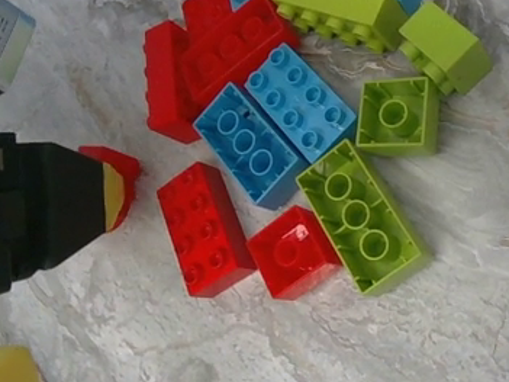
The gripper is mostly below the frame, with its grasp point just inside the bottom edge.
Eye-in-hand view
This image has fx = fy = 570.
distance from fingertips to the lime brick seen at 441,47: 18 cm
